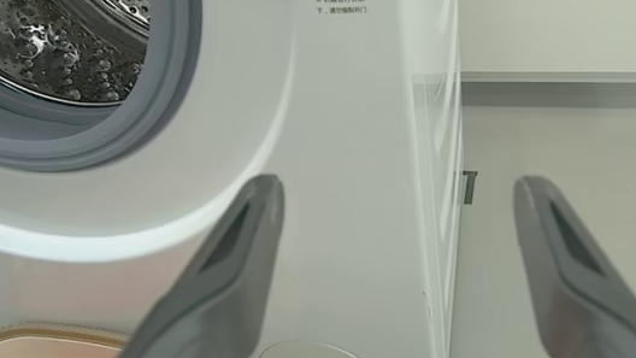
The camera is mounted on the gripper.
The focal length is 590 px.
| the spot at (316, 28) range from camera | 13 inches |
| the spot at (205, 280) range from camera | 3 inches |
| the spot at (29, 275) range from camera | 20 inches |
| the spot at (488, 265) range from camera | 28 inches |
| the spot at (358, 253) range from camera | 17 inches |
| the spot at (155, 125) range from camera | 17 inches |
